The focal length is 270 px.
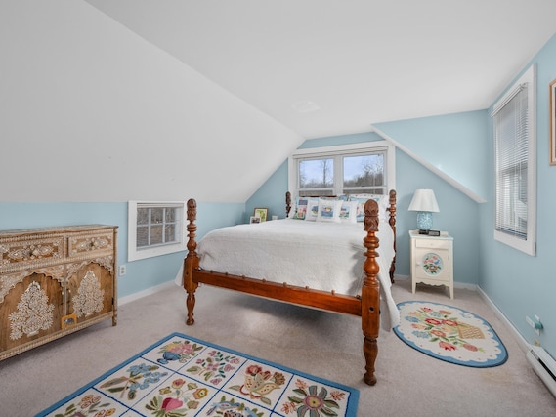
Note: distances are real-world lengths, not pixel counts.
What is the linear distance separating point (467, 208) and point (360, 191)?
1428 mm

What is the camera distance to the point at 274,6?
1607 mm

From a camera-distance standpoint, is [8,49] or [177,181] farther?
[177,181]

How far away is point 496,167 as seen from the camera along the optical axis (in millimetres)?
2980

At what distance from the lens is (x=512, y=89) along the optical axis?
251 centimetres

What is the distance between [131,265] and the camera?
3090 millimetres

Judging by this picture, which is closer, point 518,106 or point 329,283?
point 329,283

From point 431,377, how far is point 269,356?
1.10 meters

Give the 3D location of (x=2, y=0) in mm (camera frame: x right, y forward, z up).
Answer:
(-1422, 1337, 1073)

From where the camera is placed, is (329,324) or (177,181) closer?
(329,324)

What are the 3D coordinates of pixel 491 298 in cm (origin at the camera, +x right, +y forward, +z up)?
(235, 309, -100)

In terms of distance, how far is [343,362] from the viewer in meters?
1.98

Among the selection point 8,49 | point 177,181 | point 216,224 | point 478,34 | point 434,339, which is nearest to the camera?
point 8,49

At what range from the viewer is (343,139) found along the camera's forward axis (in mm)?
4475

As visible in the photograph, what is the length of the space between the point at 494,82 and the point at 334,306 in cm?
268

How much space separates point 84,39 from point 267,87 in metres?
1.55

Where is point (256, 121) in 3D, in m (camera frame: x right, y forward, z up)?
(-0.29, 3.53, 1.14)

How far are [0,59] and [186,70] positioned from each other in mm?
1199

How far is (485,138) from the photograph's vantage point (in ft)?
11.3

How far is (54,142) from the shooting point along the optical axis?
203 cm

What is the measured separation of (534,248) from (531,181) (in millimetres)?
509

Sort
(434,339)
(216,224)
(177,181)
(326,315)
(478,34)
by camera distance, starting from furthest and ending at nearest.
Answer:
(216,224)
(177,181)
(326,315)
(434,339)
(478,34)

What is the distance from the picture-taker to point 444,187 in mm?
3847
